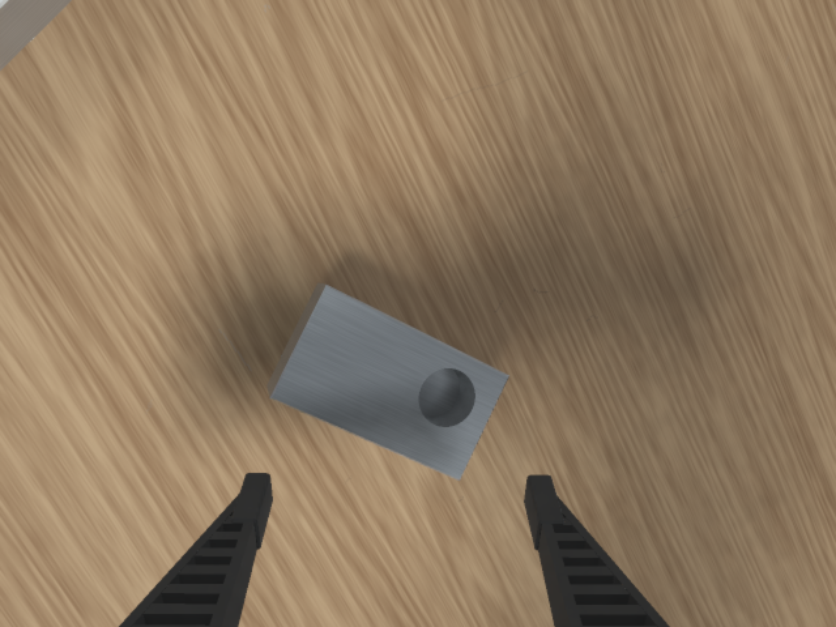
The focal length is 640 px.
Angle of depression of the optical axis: 74°
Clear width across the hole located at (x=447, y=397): 1.7 centimetres
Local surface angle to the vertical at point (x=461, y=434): 90°
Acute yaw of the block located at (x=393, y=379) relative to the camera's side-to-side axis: 27°
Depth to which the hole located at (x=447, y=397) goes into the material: 1.4 centimetres
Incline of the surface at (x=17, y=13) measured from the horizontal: 90°
